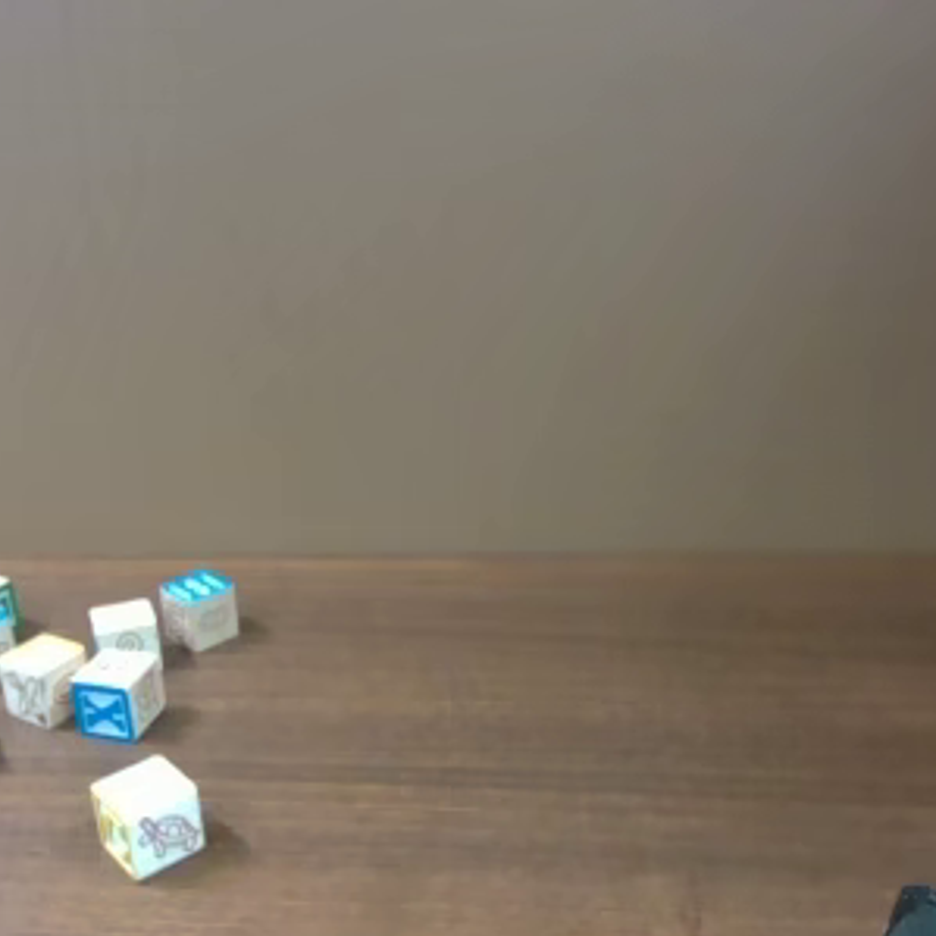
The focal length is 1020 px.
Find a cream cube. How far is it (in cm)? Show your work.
Location: (42, 662)
Opposite edges: (25, 718), (49, 634)
Span in pixels = sqrt((49 - 25)^2 + (718 - 634)^2) = 87 px
Real span ≈ 4.1 cm
Depth = focal length * real span / span in pixels = 1020 * 4.1 / 87 = 48.1 cm
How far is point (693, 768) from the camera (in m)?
0.427
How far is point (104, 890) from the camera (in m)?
0.371
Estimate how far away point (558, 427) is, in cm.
60.9
